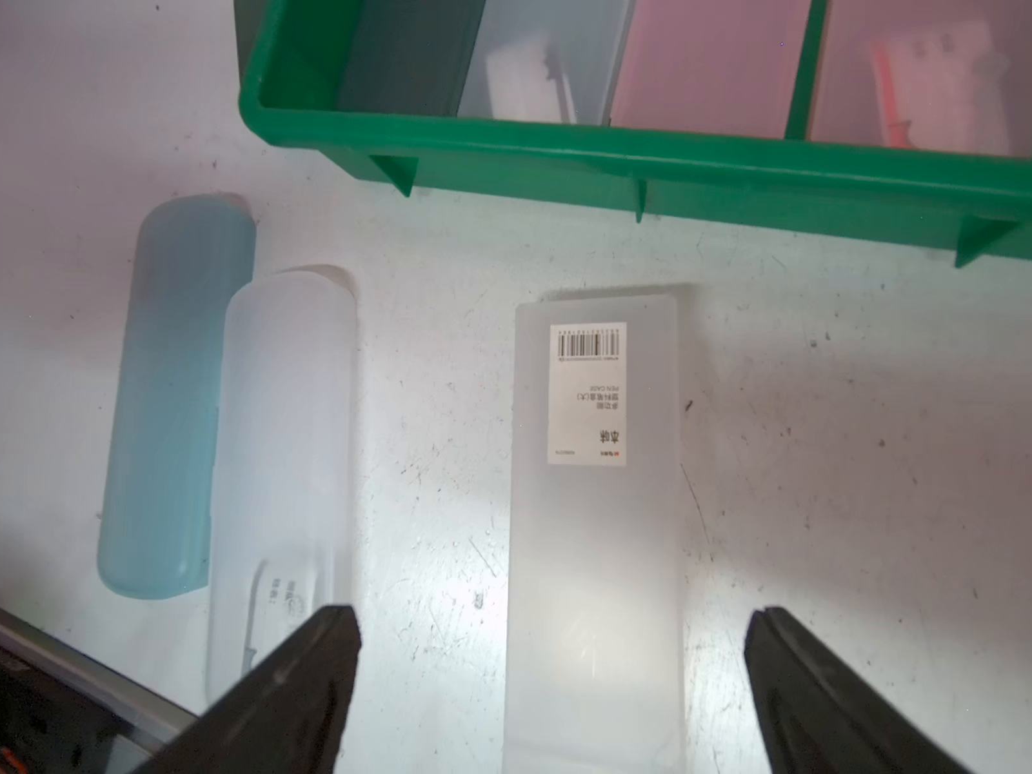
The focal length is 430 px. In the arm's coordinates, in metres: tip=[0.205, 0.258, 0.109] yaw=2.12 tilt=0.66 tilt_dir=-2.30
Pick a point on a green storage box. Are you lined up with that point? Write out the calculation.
Green storage box: at (699, 162)
Where the gripper would land if lowered straight down: (612, 555)
Error right in the picture ≈ 0.036 m
Error up in the picture ≈ 0.128 m
Picture right, in the arm's axes = (cos(yaw), sin(yaw)) = (cos(2.12), sin(2.12)) = (-0.522, 0.853)
Picture up, in the arm's axes = (-sin(yaw), cos(yaw)) = (-0.853, -0.522)
Move = error right × picture right + error up × picture up = 0.036 × (-0.522, 0.853) + 0.128 × (-0.853, -0.522) = (-0.128, -0.036) m
Goal = tip + move = (0.205, 0.258) + (-0.128, -0.036) = (0.077, 0.222) m
Length of the move = √((-0.128)² + (-0.036)²) = 0.133 m
Lined up (within 0.02 m)? 0.133 ≥ 0.02, so no
